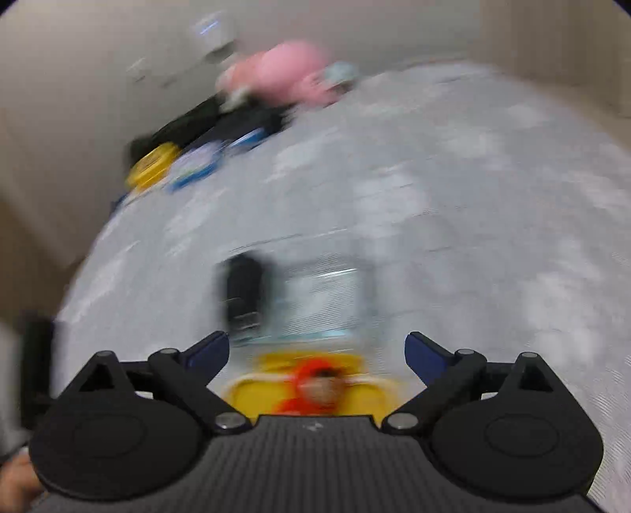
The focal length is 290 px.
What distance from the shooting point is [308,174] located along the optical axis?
536 millimetres

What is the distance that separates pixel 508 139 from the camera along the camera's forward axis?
17.77 inches

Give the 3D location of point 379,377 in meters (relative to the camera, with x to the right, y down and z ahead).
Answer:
(0.059, 0.101, 0.256)

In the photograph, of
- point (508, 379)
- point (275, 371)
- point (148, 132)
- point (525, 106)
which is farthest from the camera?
point (148, 132)

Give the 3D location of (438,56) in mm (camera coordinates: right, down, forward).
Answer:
(501, -865, 891)

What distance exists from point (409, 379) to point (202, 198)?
1.791ft

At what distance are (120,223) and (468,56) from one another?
1.41m

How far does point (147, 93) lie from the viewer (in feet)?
3.29

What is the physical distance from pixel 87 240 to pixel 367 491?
2.25 m

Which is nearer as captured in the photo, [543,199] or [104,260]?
[543,199]

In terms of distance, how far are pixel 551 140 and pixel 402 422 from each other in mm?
663

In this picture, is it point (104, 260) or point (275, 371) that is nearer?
point (275, 371)

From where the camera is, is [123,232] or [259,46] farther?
[259,46]

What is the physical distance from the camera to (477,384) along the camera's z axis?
78 millimetres

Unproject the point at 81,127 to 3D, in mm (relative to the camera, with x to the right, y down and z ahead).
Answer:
(-1236, -743, 1045)

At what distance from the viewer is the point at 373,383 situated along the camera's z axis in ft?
0.83

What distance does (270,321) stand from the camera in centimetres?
34.2

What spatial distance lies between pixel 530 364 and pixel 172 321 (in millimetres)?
419

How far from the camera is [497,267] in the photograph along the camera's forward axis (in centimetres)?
29.6

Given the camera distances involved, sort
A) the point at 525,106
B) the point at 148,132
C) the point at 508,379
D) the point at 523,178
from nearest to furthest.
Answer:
the point at 508,379 → the point at 523,178 → the point at 525,106 → the point at 148,132

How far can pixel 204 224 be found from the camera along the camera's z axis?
1.730 ft

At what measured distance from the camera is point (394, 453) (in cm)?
4.7

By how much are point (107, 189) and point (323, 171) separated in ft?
4.86
